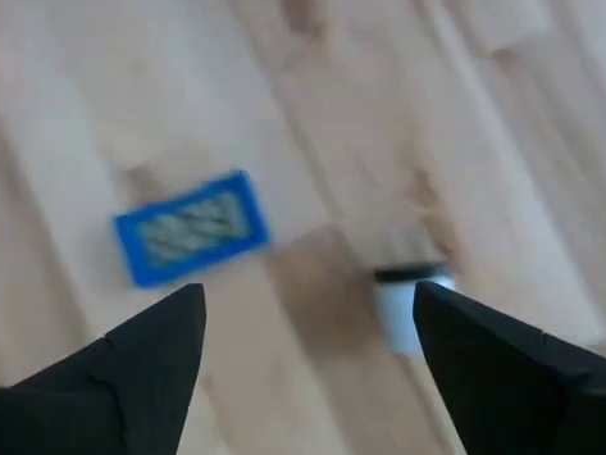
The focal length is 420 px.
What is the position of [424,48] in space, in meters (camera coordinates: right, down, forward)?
(0.060, -0.089, 0.207)

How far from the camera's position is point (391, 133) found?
204 millimetres

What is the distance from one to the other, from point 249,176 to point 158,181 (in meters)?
0.044

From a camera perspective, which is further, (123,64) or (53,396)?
(123,64)

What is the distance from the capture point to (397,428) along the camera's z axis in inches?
7.77

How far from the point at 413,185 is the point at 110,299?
156 mm

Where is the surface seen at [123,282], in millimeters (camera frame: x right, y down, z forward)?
(-86, 26, 194)

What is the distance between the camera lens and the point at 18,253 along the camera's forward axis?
7.55 inches

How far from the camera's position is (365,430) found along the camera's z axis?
197 millimetres

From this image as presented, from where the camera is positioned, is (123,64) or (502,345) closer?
(502,345)

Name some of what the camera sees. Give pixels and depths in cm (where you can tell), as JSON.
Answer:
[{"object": "flat blue rectangular block", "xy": [191, 227], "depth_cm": 18.4}, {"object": "small white-and-black cylinder", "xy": [405, 297]}]

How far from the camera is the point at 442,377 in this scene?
0.094 meters

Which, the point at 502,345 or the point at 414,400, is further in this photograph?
the point at 414,400

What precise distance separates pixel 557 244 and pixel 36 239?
25.3 centimetres

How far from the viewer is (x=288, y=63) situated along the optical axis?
20.3cm

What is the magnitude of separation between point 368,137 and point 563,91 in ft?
0.326

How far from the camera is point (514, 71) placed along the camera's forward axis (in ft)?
0.684

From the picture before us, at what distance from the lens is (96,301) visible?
0.632 feet
